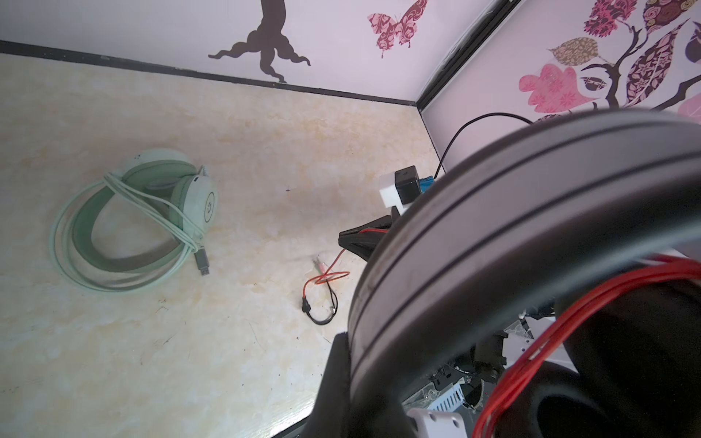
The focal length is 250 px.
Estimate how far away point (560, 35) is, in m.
0.622
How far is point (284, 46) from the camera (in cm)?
63.7
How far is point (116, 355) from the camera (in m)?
0.354
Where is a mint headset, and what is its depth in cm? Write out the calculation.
Pixel: (159, 181)
Edges: (121, 171), (148, 285)
Apparent size = sqrt((148 - 121)^2 + (285 - 171)^2) = 117 px
True size: about 17.4 cm
Depth = focal length * true size / apparent size = 250 * 17.4 / 117 = 37.2 cm
